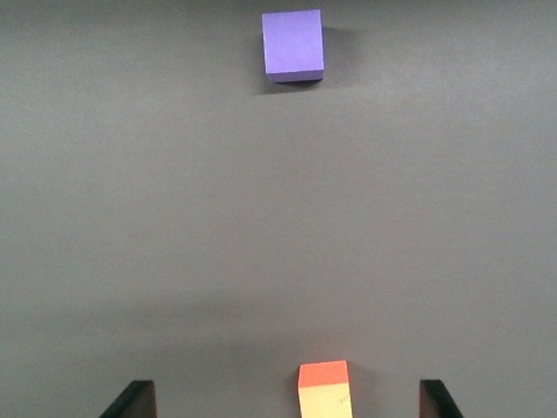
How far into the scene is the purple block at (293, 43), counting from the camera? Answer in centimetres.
47.9 centimetres
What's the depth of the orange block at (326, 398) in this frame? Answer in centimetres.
51.5 centimetres
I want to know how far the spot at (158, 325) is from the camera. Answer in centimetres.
58.7 centimetres
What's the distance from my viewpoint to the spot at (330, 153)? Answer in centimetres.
54.4 centimetres
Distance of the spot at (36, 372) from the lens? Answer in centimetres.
61.0 centimetres
